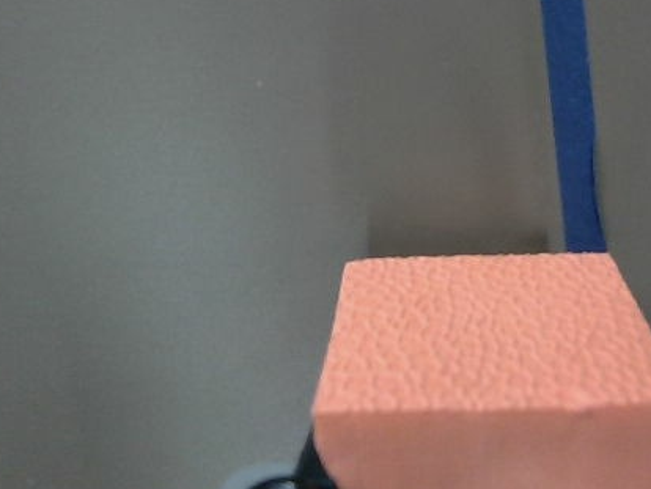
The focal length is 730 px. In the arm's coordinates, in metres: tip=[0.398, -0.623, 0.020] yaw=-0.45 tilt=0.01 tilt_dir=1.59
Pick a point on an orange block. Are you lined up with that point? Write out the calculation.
Orange block: pixel (500, 392)
Spot straight below the gripper: (481, 379)
Gap right in the image ≈ 0.000 m
Gap up in the image ≈ 0.025 m
Image right, in the arm's axes = (cos(yaw), sin(yaw)) = (cos(-0.45), sin(-0.45)) = (0.900, -0.435)
Image up, in the arm's axes = (-sin(yaw), cos(yaw)) = (0.435, 0.900)
Move = gap right · image right + gap up · image up = 0.000 · (0.900, -0.435) + 0.025 · (0.435, 0.900) = (0.011, 0.023) m
Target = tip + move = (0.398, -0.623) + (0.011, 0.023) = (0.409, -0.600) m
Distance to move = √(0.011² + 0.023²) = 0.025 m
Lined up (within 0.02 m)? 0.025 ≥ 0.02, so no
